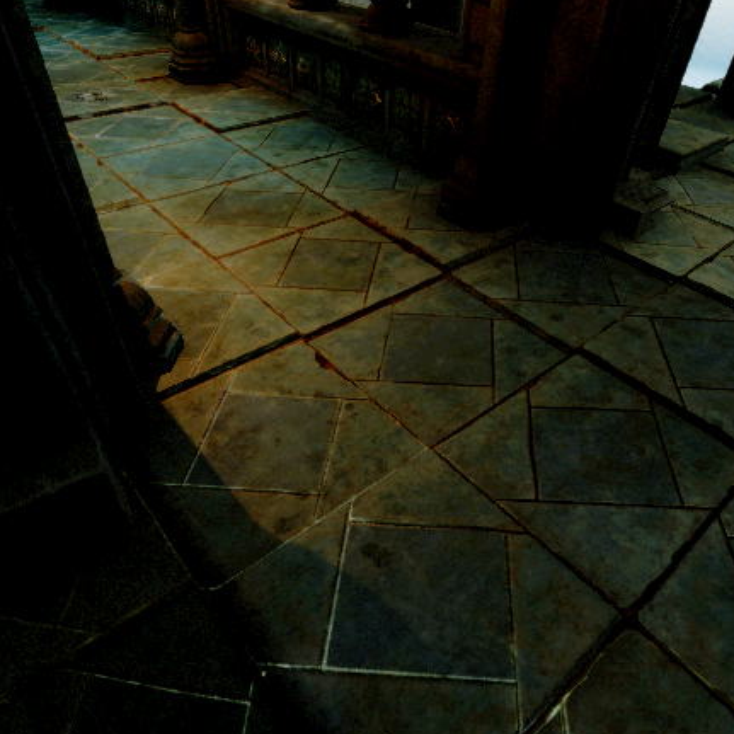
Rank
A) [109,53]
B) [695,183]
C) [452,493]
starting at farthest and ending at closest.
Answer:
[109,53] > [695,183] > [452,493]

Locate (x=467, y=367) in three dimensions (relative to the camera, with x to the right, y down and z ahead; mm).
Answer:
(489, 8, 2605)

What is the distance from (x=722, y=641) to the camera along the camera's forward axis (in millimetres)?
1602

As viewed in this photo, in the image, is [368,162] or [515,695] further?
[368,162]

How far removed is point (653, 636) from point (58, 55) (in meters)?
7.79

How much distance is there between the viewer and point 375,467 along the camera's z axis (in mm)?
2106

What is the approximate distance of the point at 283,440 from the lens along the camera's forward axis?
86.9 inches

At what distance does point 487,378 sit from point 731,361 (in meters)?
1.21

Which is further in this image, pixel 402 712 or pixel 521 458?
pixel 521 458

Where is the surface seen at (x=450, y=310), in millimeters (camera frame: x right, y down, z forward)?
(458, -295, 2953)

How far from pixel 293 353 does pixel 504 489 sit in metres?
1.18

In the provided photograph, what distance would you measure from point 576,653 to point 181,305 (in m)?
2.32

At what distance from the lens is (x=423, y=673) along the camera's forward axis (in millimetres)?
1500

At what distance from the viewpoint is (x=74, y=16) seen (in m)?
8.03

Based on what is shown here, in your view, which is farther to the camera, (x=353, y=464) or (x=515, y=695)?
(x=353, y=464)

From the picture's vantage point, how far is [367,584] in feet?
5.58

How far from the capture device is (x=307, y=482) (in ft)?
6.72

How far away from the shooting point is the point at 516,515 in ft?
6.38

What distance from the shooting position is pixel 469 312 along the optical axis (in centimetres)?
295

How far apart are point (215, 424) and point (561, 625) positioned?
4.88 feet

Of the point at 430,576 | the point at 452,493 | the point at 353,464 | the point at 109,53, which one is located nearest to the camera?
the point at 430,576

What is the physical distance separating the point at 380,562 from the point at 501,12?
9.22 feet

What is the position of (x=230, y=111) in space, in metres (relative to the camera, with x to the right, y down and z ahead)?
(-1.22, -2.29, 5.10)
